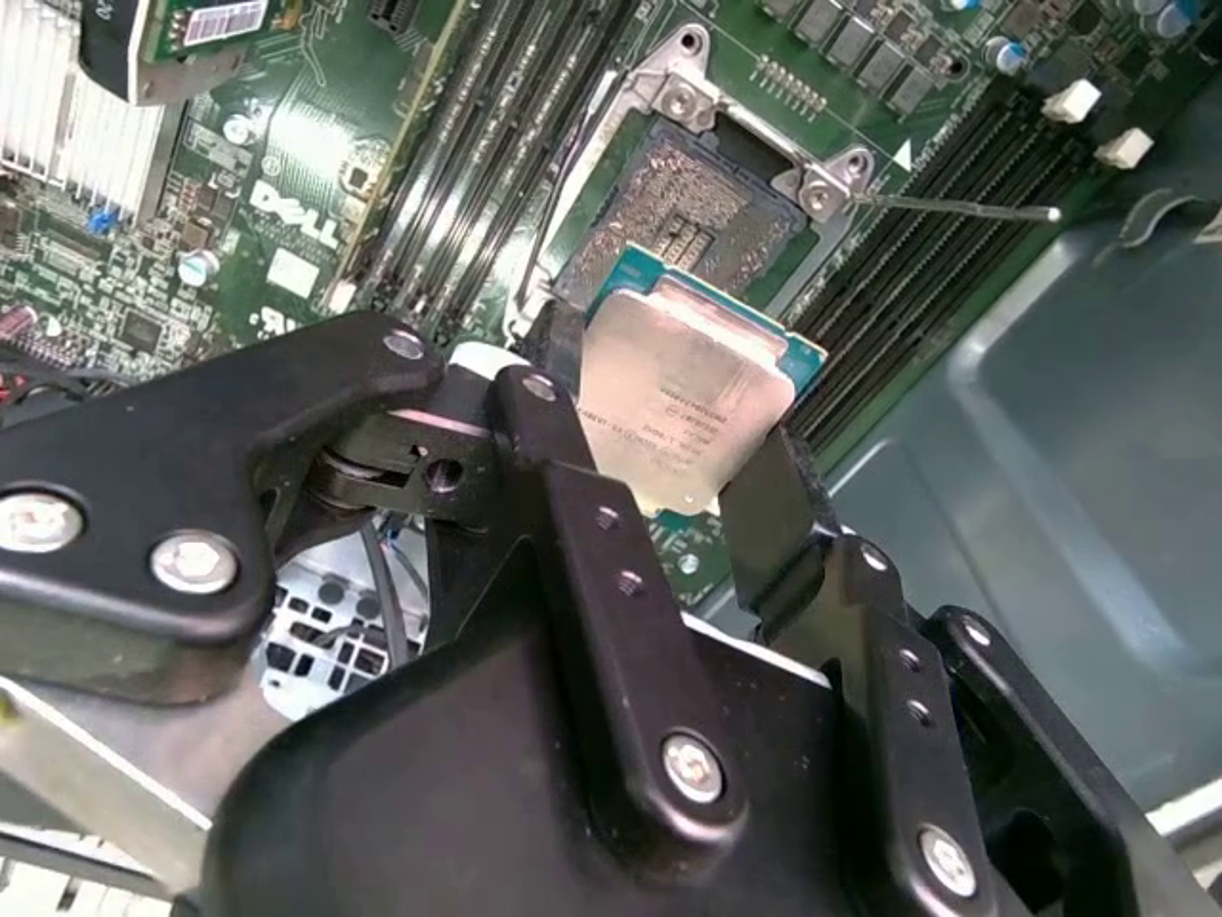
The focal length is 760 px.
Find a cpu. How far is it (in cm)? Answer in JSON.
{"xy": [688, 392], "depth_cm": 14.6}
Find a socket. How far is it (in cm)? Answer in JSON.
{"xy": [716, 203], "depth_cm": 21.3}
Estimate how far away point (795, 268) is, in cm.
22.4
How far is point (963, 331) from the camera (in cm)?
23.6
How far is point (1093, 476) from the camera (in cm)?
17.6
